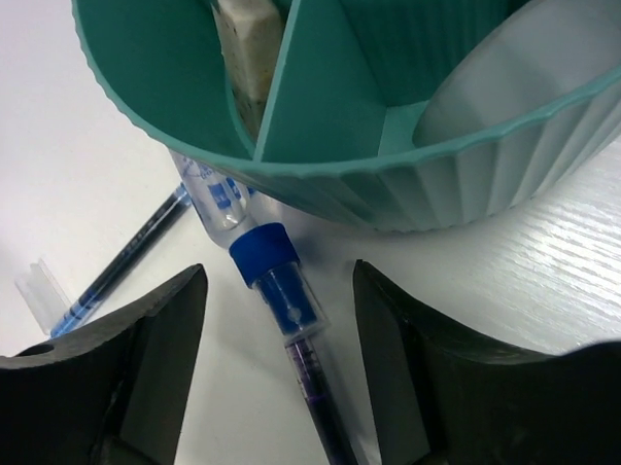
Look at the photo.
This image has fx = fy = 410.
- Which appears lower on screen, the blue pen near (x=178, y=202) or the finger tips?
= the finger tips
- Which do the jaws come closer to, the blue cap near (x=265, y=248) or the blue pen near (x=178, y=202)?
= blue cap
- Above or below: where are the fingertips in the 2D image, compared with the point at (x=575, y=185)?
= below
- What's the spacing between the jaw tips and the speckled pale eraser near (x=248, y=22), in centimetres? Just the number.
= 8.5
